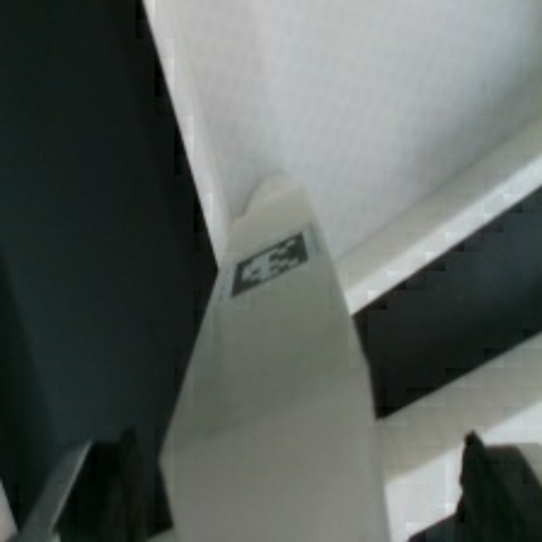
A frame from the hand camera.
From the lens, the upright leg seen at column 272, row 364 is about 6.4 cm away.
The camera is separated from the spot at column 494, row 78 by 18.0 cm.
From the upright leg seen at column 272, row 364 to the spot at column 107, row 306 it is 15.3 cm.
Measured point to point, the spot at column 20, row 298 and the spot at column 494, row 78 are 23.6 cm apart.
